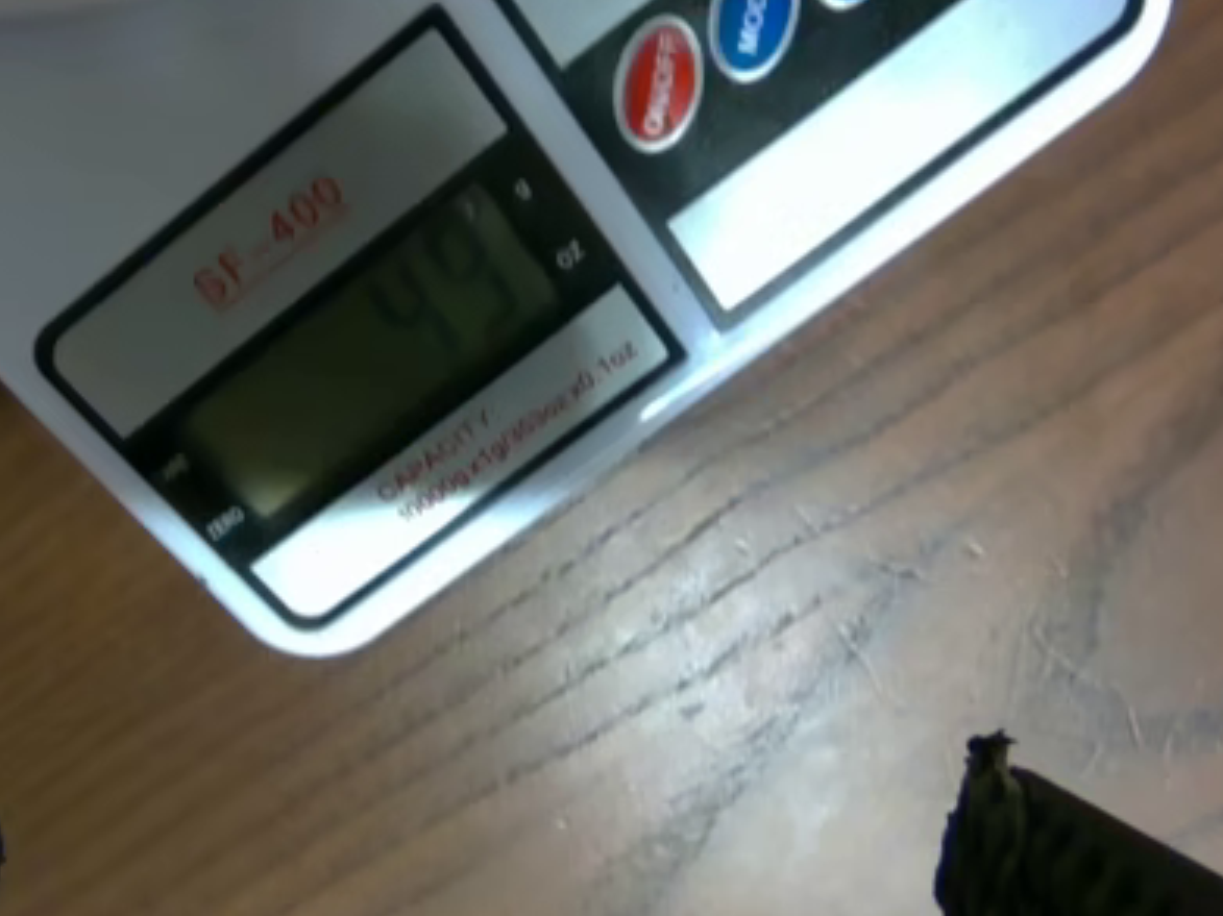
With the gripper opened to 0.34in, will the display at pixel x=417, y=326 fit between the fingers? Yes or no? No
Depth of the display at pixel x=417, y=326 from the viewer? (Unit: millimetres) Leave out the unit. 135
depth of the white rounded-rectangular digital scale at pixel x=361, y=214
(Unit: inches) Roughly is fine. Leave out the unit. 5
